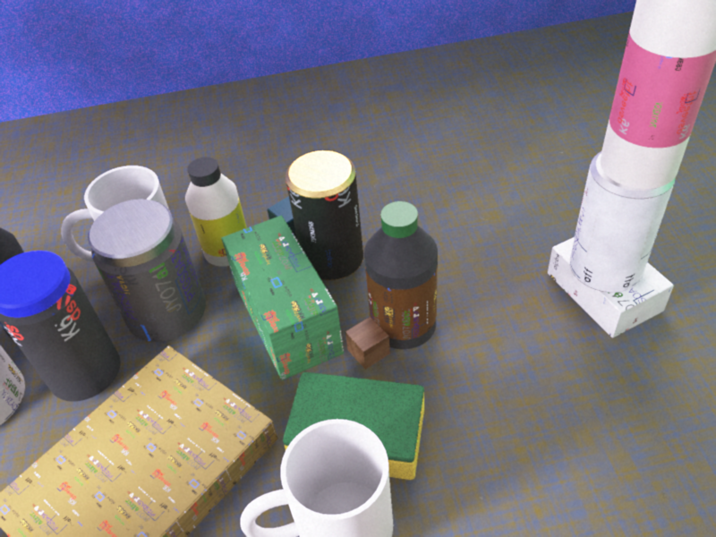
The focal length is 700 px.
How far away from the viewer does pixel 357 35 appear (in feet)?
3.216

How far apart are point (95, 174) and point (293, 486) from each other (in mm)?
536

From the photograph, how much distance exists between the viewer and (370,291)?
62.5 cm

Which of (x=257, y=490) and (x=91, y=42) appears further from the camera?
(x=91, y=42)

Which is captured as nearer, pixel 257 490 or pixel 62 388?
pixel 257 490

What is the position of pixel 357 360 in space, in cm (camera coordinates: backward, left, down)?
(-65.2, 0.0, 8.5)

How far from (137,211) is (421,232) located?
0.257 metres

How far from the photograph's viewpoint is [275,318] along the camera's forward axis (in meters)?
0.603

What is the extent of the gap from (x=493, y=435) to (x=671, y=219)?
0.331 m

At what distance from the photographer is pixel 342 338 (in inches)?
26.46

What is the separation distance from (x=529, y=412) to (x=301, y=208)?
274 mm

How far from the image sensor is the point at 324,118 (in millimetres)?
916

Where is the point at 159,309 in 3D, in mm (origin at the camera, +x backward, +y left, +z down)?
(-645, 183, 38)

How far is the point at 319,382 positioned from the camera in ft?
1.959

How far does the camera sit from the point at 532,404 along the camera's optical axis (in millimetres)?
610

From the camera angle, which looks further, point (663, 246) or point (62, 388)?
point (663, 246)

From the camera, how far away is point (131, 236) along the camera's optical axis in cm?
61.0

